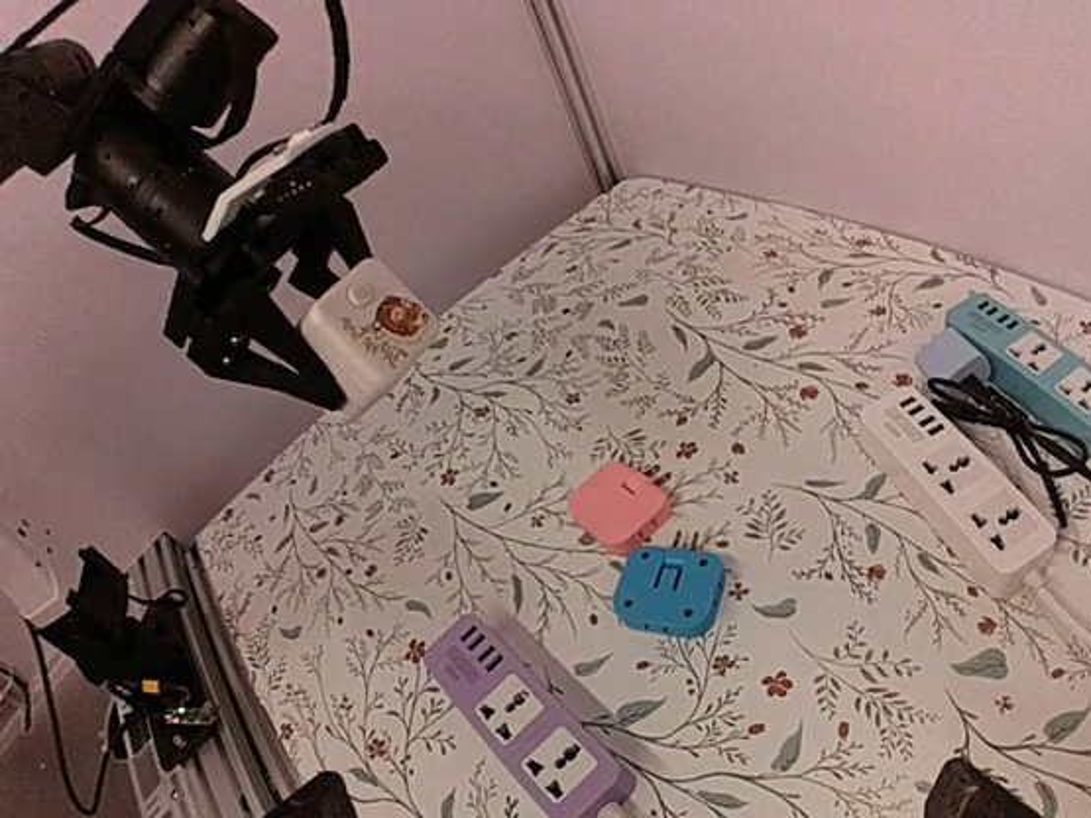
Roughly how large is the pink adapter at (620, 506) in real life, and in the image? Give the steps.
Real size ≈ 5.5 cm
Opposite edges: (593, 533), (648, 479)
Apparent size = √((648 - 593)² + (533 - 479)²) = 77 px
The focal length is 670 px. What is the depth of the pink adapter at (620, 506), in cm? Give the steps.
Depth = focal length · real size / apparent size = 670 · 5.5 / 77 = 47.9 cm
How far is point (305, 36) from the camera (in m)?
0.531
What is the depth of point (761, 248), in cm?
64.5
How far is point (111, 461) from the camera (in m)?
0.579
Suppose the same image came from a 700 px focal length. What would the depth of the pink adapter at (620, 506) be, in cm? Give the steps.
Depth = focal length · real size / apparent size = 700 · 5.5 / 77 = 50.0 cm
